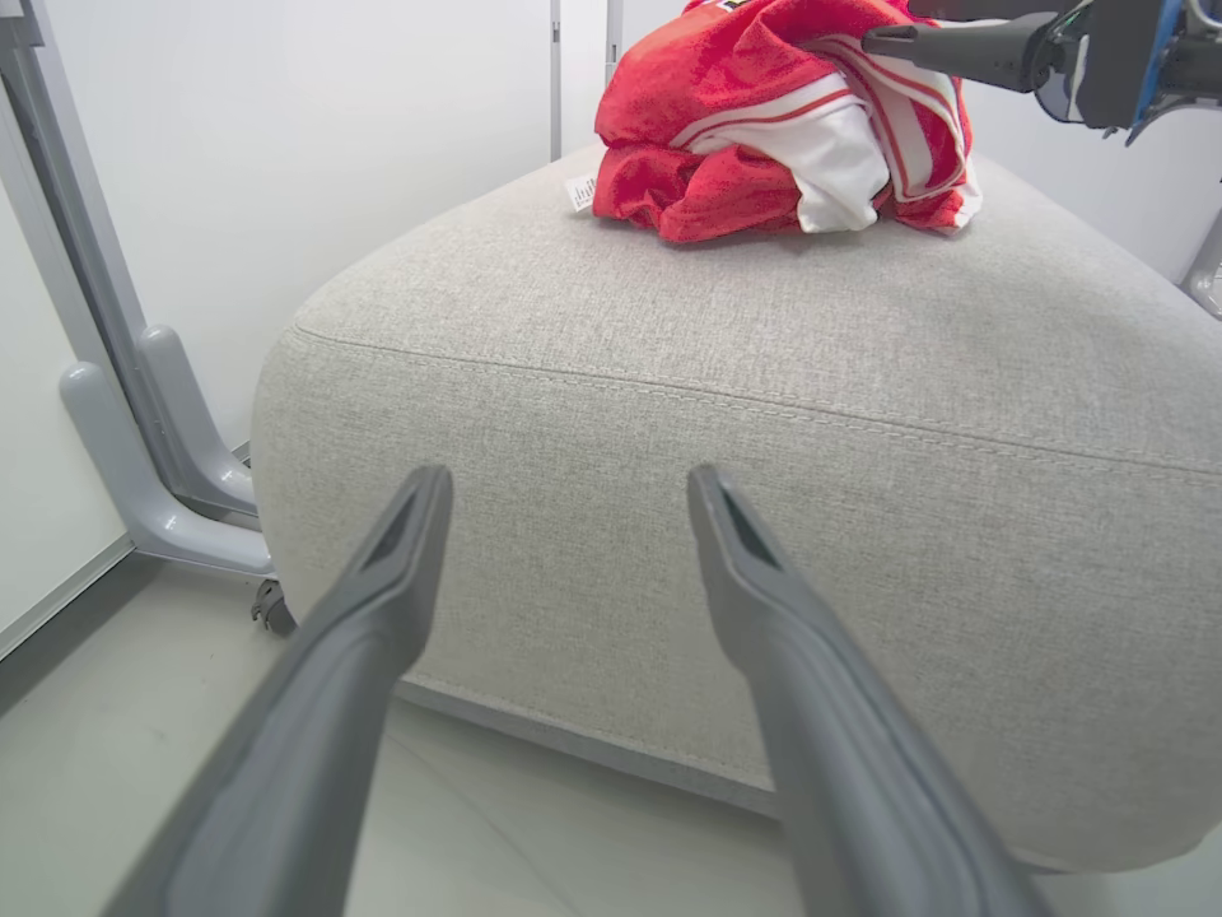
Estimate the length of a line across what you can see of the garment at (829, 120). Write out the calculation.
Physical span ≈ 19.6 cm
Edge pixels: (596, 120), (966, 120)
Apparent span = 966 - 596 = 370 px
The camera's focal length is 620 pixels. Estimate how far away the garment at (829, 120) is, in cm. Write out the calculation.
Distance from the camera = focal length × physical span / apparent span = 620 × 19.6 / 370 = 32.8 cm
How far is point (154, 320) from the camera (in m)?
0.56
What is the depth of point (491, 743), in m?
0.48
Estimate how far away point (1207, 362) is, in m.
0.25
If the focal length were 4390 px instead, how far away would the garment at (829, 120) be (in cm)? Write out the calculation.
Distance from the camera = focal length × physical span / apparent span = 4390 × 19.6 / 370 = 232.6 cm
